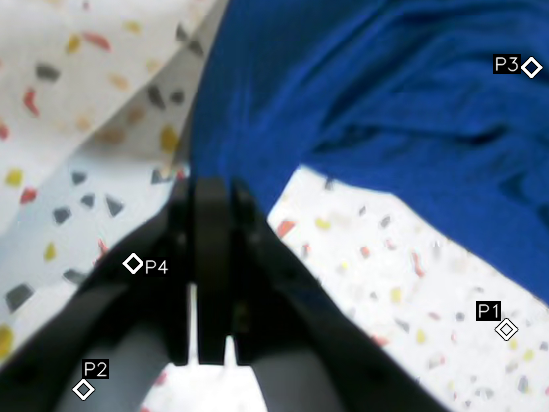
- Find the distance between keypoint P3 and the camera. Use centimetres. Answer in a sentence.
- The range from the camera to keypoint P3 is 37.6 cm.
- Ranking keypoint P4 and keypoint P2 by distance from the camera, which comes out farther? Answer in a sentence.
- Depth comparison of keypoint P4 and keypoint P2: the farther is keypoint P4.
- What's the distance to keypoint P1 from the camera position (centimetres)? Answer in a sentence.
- The picture puts keypoint P1 at a depth of 36.5 cm.
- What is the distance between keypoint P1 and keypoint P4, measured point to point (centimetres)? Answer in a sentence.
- Measured point to point, keypoint P1 and keypoint P4 are 35.7 cm apart.
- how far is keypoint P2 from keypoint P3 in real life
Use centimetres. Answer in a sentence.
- distance from keypoint P3 to keypoint P2 is roughly 40.9 cm
